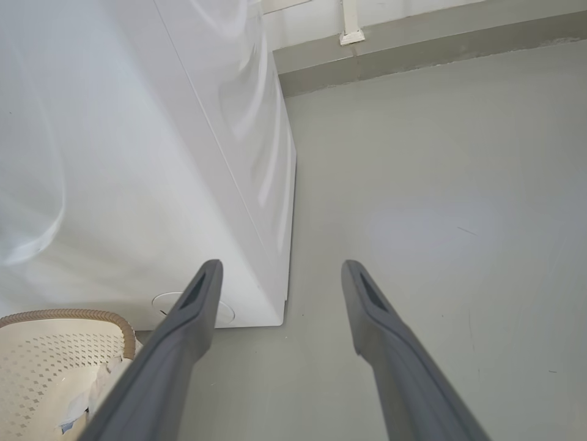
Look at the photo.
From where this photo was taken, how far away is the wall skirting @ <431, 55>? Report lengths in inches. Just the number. 31.5
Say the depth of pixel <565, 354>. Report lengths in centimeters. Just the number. 33.8
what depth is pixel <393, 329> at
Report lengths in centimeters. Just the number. 7.8
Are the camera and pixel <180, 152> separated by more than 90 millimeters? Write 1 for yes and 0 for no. 1
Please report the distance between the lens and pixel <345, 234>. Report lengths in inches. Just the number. 20.3
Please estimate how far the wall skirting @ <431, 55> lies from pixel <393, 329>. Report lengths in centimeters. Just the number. 92.1
